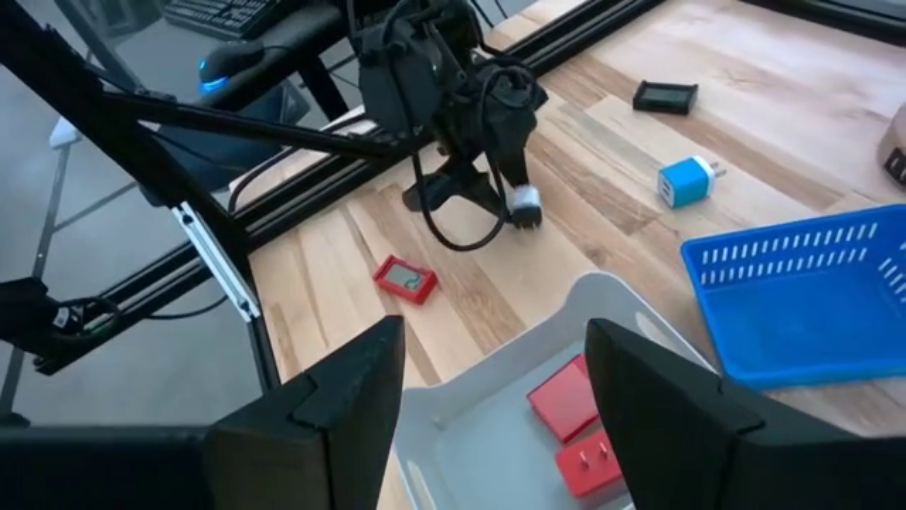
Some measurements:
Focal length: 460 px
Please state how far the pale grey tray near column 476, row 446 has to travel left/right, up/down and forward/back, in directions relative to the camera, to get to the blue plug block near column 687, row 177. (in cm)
19.9 centimeters to the right, 22.4 centimeters up, 6.1 centimeters forward
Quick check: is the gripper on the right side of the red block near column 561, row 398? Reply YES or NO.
NO
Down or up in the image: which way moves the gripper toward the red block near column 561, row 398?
down
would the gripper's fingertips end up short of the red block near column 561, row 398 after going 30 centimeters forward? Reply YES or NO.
NO
